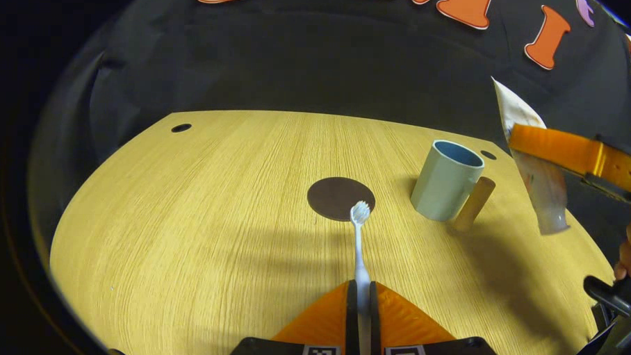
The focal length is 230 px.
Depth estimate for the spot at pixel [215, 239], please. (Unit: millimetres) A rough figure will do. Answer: Its depth is about 265 mm.
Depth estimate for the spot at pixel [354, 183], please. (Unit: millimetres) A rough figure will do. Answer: Its depth is about 386 mm.
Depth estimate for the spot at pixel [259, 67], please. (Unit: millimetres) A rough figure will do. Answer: Its depth is about 591 mm.
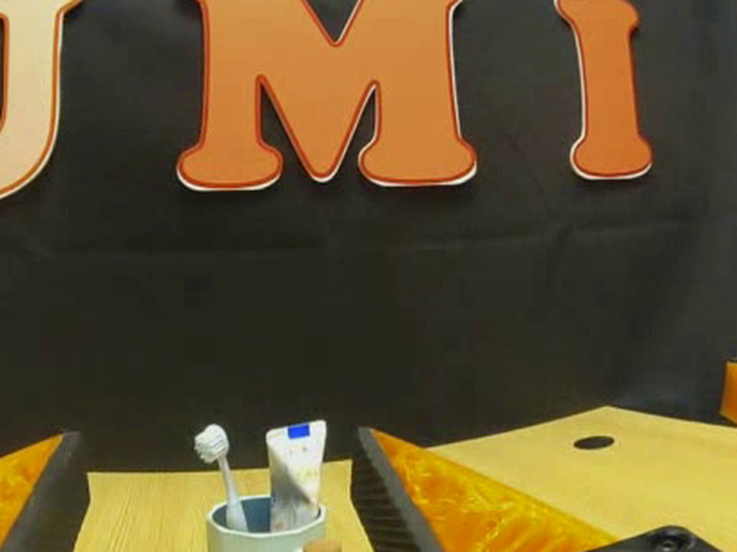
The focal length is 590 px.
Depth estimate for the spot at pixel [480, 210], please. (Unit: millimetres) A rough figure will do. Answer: Its depth is about 652 mm.
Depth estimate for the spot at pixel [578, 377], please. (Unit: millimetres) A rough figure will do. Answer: Its depth is about 734 mm.
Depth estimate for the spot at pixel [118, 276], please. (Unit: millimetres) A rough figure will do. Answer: Its depth is about 524 mm.
